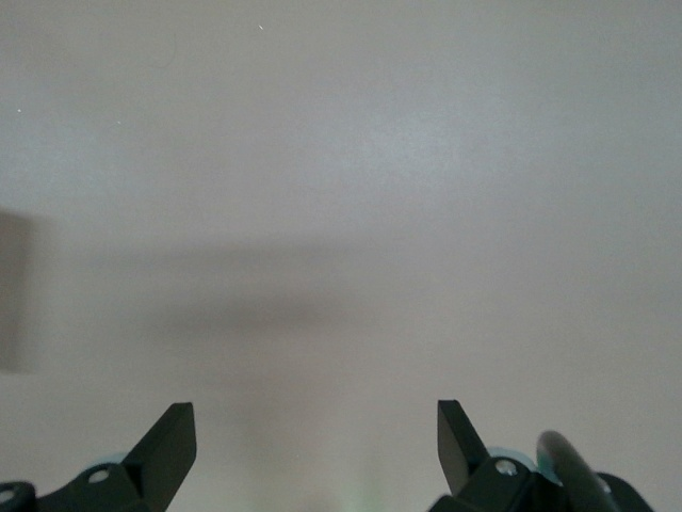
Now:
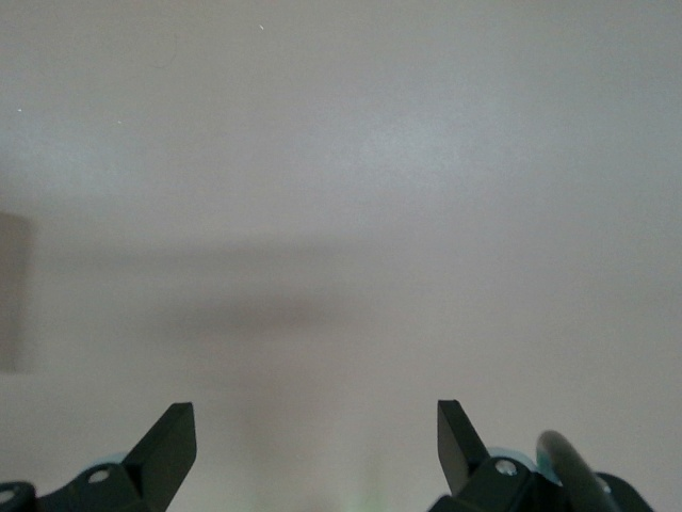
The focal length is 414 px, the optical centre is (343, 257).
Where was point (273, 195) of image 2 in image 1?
[272, 195]
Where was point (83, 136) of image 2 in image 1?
[83, 136]
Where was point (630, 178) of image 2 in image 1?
[630, 178]
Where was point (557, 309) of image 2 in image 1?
[557, 309]
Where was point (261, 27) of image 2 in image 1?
[260, 27]
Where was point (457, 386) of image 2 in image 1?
[457, 386]
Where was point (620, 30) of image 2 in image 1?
[620, 29]
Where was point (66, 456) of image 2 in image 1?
[66, 455]
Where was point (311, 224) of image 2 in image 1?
[311, 224]
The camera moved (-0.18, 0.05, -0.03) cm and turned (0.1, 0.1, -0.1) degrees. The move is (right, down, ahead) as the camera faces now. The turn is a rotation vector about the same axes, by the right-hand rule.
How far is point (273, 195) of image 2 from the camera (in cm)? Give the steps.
Match in image 1: (272, 195)
Lens distortion: small
Without the rotation = (272, 195) rotated by (-0.1, -0.1, 0.1) degrees = (271, 196)
Disparity in x = 271 - 273 = -2 px, too small to triangulate
Estimated depth ≈ 60.3 cm
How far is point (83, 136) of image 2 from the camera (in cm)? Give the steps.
Match in image 1: (83, 136)
Lens distortion: small
Without the rotation = (83, 136) rotated by (-0.1, -0.1, 0.1) degrees = (82, 136)
Disparity in x = 82 - 83 = -1 px, too small to triangulate
Estimated depth ≈ 59.4 cm
